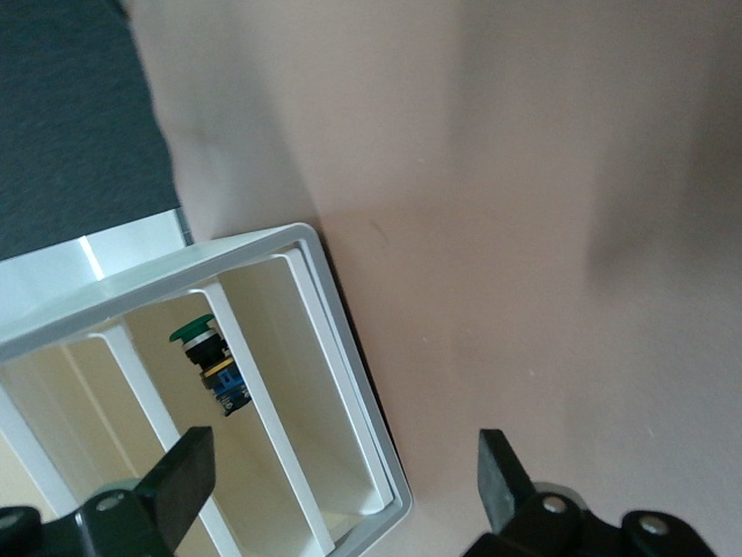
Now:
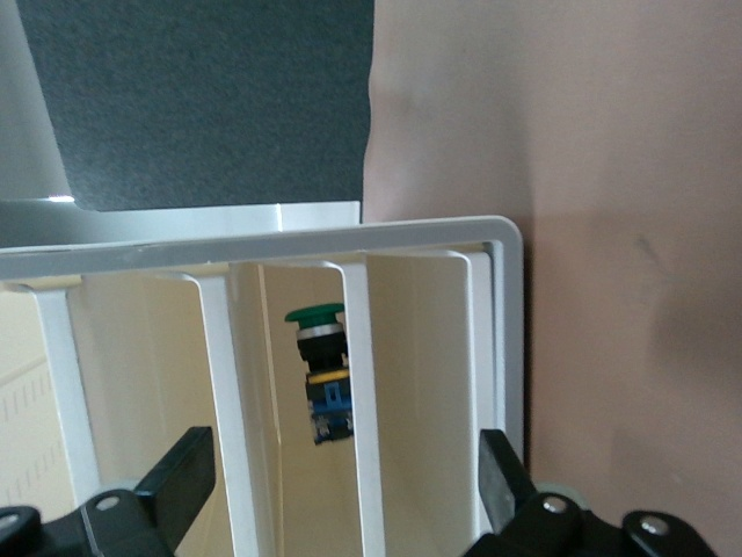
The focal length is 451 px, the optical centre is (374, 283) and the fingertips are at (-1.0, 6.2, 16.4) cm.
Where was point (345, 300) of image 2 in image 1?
[214, 311]
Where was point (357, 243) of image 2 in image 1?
[209, 270]
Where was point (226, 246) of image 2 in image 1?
[117, 303]
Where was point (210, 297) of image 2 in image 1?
[116, 342]
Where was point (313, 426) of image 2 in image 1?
[220, 405]
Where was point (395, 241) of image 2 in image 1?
[235, 261]
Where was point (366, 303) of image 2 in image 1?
[229, 307]
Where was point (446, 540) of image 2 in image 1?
[344, 455]
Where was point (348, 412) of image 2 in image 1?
[242, 385]
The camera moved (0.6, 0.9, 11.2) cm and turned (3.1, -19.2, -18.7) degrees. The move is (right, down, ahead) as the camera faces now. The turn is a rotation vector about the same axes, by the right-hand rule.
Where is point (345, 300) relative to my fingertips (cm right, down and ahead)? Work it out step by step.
In image 1: (214, 311)
Lens distortion: small, but the shift is too small to rely on once the turn is undone
Depth ≈ 22.2 cm
Right of the camera = (x - centre x) * depth / focal length = (345 - 374) * 22.2 / 451 = -1.4 cm
Down from the camera = (y - centre y) * depth / focal length = (300 - 283) * 22.2 / 451 = 0.8 cm
From the fingertips = (right, down, depth) - fingertips = (-1.4, 0.8, 22.2) - (-1.0, 6.2, 16.4) = (-0.4, -5.4, 5.8) cm
Between the fingers? no
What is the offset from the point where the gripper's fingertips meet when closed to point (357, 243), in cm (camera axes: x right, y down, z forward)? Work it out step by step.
In image 1: (209, 270)
Lens distortion: small
Corrected for the turn = (209, 270) rotated by (-3.1, 19.2, 18.7) degrees = (373, 269)
Shift in y = 269 - 243 = 26 px
Pixels from centre = 269 - 283 = -14 px
Depth = (focal length * move down - pixels from centre * move ahead) / shift = (451 * 0.9 - (-14) * 11.2) / 26 = (405.9 - (-156.8)) / 26 = 562.7 / 26 = 21.6 cm
Right of the camera = (x - centre x) * depth / focal length = (357 - 374) * 21.6 / 451 = -0.8 cm
Down from the camera = (y - centre y) * depth / focal length = (243 - 283) * 21.6 / 451 = -1.9 cm
From the fingertips = (right, down, depth) - fingertips = (-0.8, -1.9, 21.6) - (-1.0, 6.2, 16.4) = (0.2, -8.1, 5.2) cm
Between the fingers? no
